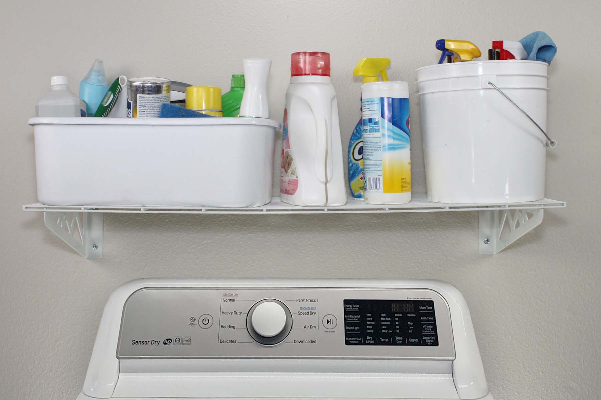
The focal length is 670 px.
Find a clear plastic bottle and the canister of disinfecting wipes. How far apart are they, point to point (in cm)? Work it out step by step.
Clear plastic bottle: pixel (60, 101), depth ≈ 121.5 cm
Canister of disinfecting wipes: pixel (386, 143), depth ≈ 119.4 cm
Offset across the image ≈ 59.1 cm
Depth offset = 121.5 − 119.4 = 2.1 cm
Distance = √(offset across the image² + depth offset²) = √(59.1² + 2.1²) = 59.1 cm
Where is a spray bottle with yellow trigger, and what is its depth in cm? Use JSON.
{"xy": [357, 135], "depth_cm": 130.6}
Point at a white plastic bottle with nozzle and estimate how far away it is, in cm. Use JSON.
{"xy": [311, 135], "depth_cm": 120.0}
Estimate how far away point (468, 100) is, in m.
1.17
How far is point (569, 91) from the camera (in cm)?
136.8
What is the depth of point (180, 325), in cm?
123.6
